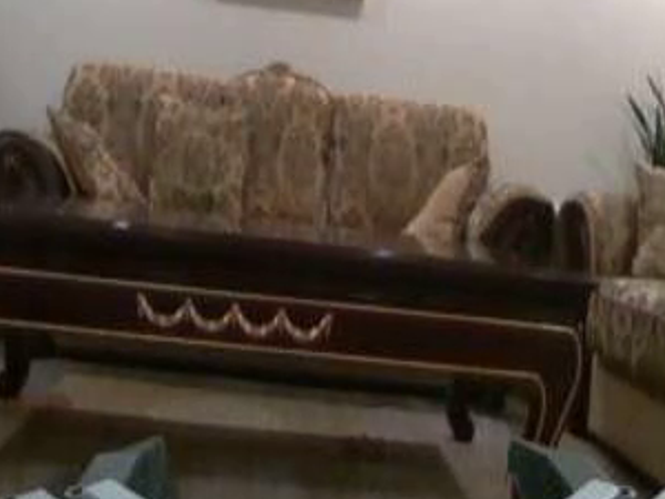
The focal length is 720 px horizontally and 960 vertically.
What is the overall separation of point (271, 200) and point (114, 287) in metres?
1.661

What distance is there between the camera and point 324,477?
198.6cm

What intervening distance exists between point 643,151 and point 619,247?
1.423 meters

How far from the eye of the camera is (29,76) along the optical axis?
11.502ft

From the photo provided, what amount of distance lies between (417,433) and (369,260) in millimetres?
931

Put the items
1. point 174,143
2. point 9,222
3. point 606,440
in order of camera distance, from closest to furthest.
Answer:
point 9,222
point 606,440
point 174,143

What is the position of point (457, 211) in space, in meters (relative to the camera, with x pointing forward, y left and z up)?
(2.984, -0.517, 0.122)

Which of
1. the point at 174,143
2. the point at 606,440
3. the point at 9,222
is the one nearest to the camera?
the point at 9,222

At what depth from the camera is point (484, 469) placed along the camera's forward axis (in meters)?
2.185

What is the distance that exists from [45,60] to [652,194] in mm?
2785

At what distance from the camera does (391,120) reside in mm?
3372

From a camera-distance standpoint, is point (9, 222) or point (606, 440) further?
point (606, 440)

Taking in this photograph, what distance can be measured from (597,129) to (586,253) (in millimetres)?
1369

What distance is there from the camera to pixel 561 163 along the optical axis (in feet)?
12.292

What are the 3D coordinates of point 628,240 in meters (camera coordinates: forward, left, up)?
(2.505, -1.017, 0.027)

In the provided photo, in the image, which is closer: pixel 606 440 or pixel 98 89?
pixel 606 440

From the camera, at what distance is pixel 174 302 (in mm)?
1644

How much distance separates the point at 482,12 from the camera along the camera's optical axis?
3.674 meters

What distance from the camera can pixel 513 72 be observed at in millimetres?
3703

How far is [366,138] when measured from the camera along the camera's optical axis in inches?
132.07

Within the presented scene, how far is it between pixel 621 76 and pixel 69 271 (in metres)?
3.062

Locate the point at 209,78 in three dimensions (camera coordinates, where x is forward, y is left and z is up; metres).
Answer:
(3.387, 0.585, 0.615)

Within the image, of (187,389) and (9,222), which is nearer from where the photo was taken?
(9,222)
